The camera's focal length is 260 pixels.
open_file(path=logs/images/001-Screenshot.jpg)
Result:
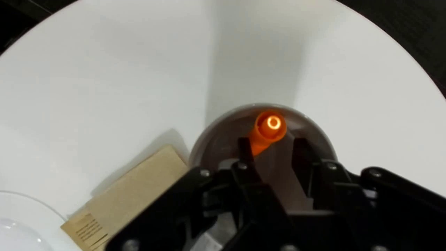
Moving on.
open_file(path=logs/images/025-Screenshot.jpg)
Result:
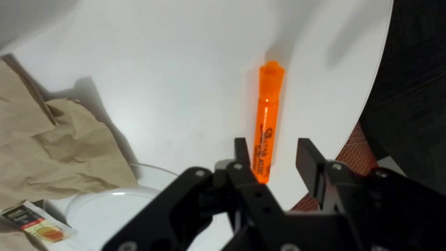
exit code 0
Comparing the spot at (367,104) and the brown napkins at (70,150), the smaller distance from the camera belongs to the brown napkins at (70,150).
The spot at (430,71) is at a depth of 101 centimeters.
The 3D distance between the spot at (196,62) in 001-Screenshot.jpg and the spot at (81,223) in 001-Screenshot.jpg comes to 20 centimeters.
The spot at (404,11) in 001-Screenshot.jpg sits 110 centimeters from the camera.
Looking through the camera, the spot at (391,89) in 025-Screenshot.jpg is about 104 centimeters away.
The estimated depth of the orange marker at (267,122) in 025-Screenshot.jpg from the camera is 20 centimeters.
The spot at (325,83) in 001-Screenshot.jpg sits 27 centimeters from the camera.
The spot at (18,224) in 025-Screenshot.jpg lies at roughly 27 centimeters from the camera.
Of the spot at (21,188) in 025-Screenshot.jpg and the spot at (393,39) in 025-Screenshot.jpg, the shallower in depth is the spot at (21,188) in 025-Screenshot.jpg.
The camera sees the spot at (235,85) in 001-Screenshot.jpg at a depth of 27 centimeters.
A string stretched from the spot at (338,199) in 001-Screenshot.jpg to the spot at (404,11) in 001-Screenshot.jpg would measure 134 centimeters.
